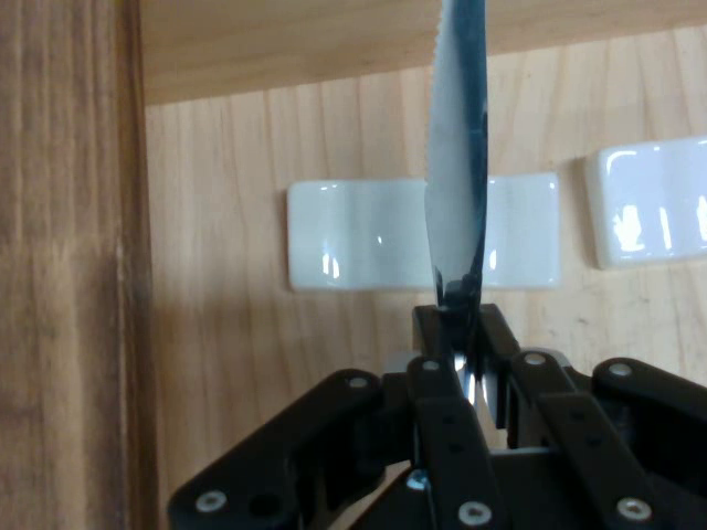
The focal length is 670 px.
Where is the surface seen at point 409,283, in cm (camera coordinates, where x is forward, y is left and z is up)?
(25.5, -2.1, -0.7)

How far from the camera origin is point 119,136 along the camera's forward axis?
179 millimetres

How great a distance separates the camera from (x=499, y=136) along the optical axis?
0.270 metres

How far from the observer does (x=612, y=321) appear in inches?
9.98

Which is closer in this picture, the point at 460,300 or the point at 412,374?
the point at 412,374

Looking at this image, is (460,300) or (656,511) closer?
(656,511)

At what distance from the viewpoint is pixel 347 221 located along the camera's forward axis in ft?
0.843

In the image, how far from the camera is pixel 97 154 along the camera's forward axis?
178 millimetres

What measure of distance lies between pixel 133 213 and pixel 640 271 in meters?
0.183

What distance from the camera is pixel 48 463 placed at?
0.551 ft

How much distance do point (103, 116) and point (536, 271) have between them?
0.508ft

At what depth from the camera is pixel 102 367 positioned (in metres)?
0.169

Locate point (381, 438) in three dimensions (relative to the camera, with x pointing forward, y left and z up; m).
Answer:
(0.141, -0.006, -0.037)

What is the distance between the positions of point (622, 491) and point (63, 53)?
0.172 meters

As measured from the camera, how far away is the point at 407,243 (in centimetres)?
25.4

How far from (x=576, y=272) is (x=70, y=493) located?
18.7 cm

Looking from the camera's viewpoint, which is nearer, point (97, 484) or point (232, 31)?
point (97, 484)

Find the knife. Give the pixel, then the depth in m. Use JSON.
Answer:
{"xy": [457, 188], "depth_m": 0.175}
